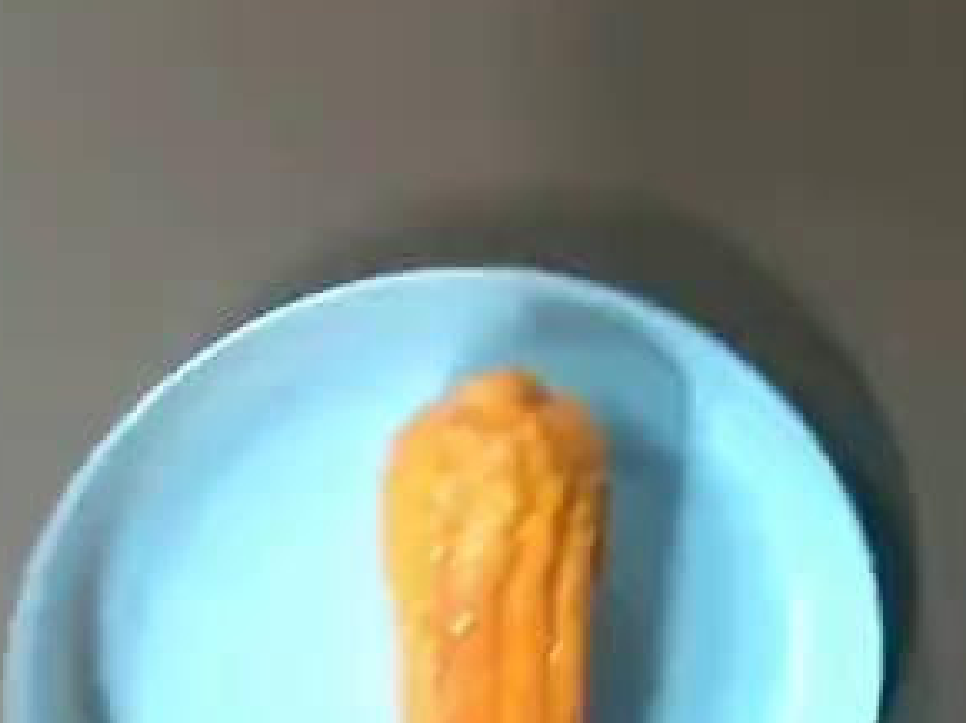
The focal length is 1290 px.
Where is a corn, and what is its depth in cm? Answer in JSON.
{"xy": [491, 661], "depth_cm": 24.6}
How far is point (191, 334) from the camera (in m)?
0.27
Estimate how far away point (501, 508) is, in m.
0.24
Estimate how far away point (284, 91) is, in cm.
25.6
